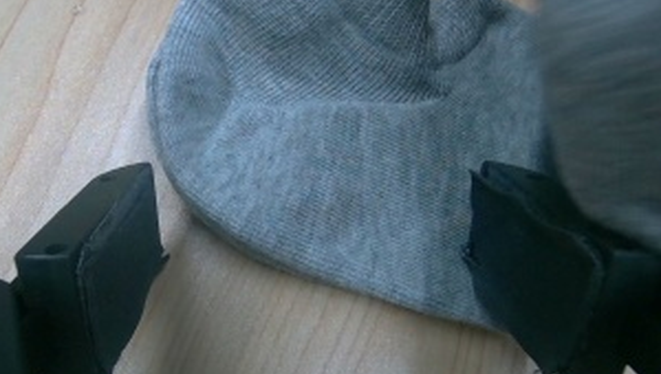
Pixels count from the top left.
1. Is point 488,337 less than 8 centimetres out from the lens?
No.
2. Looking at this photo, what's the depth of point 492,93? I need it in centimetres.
11 centimetres.
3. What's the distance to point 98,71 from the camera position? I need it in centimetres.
12 centimetres.
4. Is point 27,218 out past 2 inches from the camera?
Yes.
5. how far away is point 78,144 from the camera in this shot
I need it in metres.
0.11 metres.
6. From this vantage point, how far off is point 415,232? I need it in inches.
4 inches.
